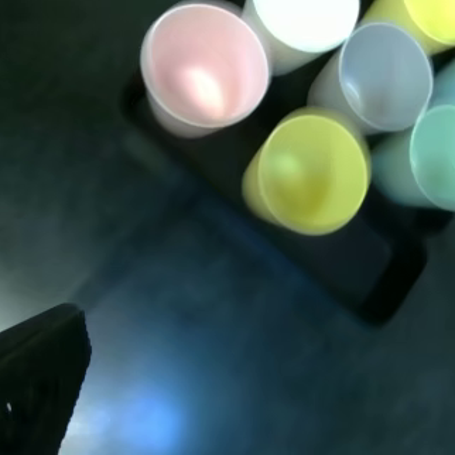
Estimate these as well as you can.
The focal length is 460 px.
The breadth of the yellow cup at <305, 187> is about 7.6 cm.
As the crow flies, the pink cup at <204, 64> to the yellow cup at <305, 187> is 10.6 cm.
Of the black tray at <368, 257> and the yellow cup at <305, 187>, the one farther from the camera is the black tray.
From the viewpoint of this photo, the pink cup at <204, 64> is 30.0 cm away.
